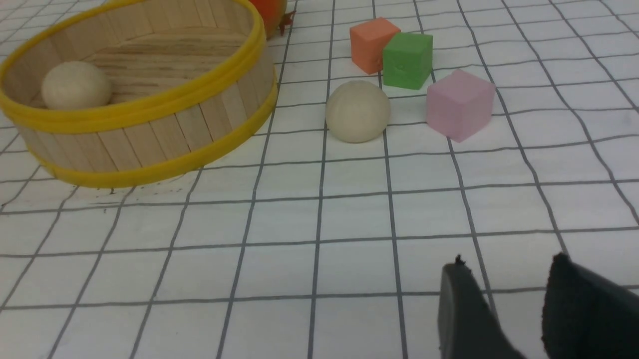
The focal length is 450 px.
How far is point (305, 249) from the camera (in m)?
0.283
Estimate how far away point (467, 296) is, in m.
0.094
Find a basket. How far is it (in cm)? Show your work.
Pixel: (149, 105)
Edges: (12, 121), (271, 57)
Apparent size = √((271 - 12)² + (121 - 57)²) = 267 px
True size ≈ 20.1 cm
Depth = focal length × true size / apparent size = 450 × 20.1 / 267 = 33.9 cm
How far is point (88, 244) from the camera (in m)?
0.316
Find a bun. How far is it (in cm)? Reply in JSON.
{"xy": [75, 85], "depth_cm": 36.4}
